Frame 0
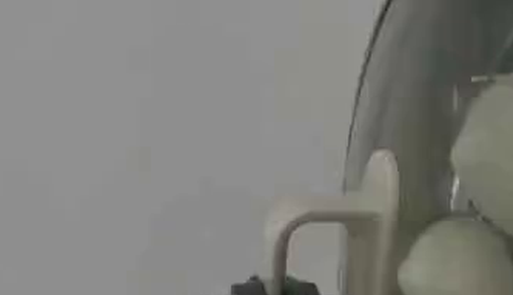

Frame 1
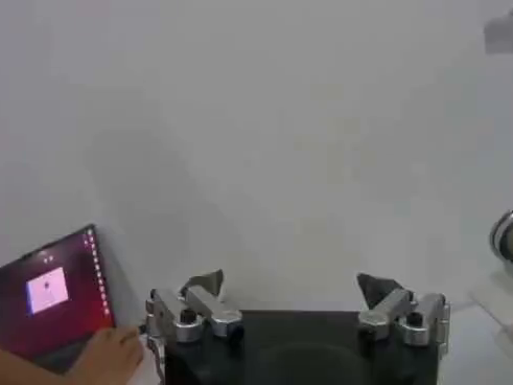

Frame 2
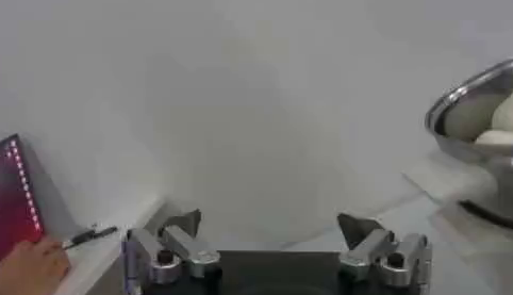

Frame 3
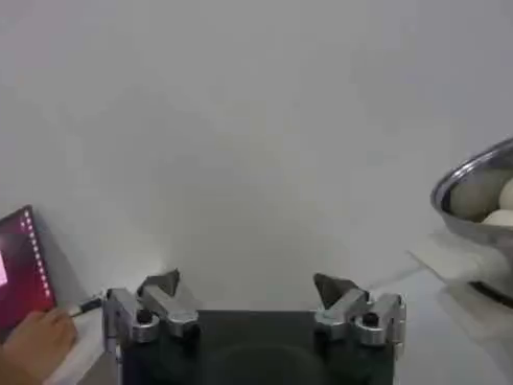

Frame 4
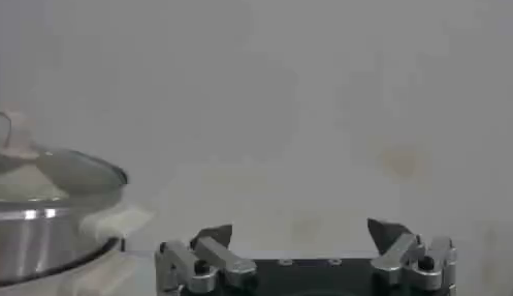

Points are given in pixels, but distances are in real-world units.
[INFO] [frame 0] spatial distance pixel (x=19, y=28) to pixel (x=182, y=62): 0.15 m
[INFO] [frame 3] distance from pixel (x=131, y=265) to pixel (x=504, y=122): 0.74 m
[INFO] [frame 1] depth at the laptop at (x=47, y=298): 0.83 m
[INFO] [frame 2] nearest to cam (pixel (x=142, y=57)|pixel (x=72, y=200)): Pixel (x=142, y=57)
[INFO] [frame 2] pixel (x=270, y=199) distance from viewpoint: 0.71 m
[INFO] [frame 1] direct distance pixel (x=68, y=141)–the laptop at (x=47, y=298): 0.37 m
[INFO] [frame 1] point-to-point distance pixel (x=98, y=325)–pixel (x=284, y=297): 0.42 m
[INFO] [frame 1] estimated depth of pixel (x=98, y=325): 0.77 m
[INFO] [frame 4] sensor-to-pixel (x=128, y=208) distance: 0.39 m
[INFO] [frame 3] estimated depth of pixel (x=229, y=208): 0.68 m
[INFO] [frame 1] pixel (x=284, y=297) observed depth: 0.72 m
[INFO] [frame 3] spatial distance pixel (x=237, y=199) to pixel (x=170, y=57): 0.29 m
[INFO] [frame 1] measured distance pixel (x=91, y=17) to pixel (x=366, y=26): 0.55 m
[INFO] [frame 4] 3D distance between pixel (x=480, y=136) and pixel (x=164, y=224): 0.65 m
